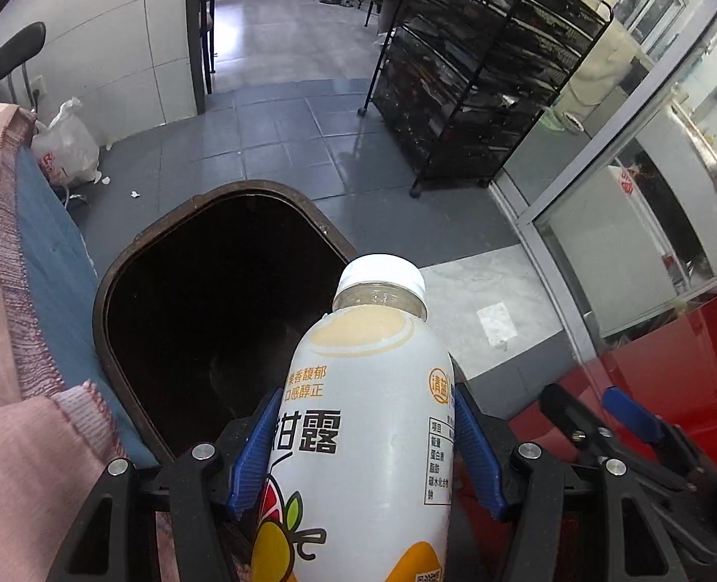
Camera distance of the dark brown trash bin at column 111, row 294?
Maybe 19.5 cm.
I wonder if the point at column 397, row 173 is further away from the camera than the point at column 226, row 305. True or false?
true
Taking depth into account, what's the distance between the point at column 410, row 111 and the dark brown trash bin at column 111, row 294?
Around 98.8 cm.
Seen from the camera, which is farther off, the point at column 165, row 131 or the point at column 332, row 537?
Farther: the point at column 165, row 131
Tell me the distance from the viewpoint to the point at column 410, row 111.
About 90.1 cm.
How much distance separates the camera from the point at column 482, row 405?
The depth is 75.7 cm.
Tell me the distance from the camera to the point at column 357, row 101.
The point at column 357, row 101 sits about 119.5 cm away.
